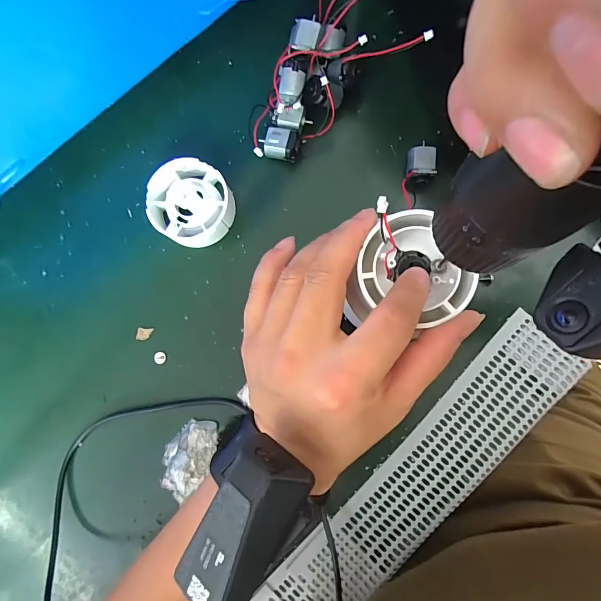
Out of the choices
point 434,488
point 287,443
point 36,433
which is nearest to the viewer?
point 287,443

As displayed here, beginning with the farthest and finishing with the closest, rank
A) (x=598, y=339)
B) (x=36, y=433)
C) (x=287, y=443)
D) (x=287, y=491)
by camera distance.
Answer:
1. (x=36, y=433)
2. (x=287, y=443)
3. (x=287, y=491)
4. (x=598, y=339)

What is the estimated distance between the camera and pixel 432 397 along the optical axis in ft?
0.81

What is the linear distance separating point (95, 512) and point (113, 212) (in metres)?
0.21

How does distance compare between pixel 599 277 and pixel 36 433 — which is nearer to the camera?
pixel 599 277

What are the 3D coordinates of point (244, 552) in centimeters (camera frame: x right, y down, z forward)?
(-2.1, 9.5, 14.2)

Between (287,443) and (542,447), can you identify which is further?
(542,447)

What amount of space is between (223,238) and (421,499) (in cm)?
21.6

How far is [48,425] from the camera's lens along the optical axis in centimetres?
26.8

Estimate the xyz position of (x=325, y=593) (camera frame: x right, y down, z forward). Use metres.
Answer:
(0.016, 0.186, 0.241)

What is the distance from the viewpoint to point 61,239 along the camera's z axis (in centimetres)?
27.1

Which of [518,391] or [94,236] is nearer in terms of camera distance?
[518,391]

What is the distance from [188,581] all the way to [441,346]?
144mm

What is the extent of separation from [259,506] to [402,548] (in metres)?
0.15

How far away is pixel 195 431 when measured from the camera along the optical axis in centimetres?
25.5

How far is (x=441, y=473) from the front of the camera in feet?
0.79

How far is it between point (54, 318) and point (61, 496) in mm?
121

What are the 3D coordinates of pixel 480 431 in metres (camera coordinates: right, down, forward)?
(0.115, 0.084, 0.242)

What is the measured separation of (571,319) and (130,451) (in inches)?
11.42

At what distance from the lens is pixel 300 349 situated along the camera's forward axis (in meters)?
0.16

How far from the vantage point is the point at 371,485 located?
24.6 cm

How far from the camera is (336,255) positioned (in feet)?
0.53

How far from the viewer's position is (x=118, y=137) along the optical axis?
0.27m
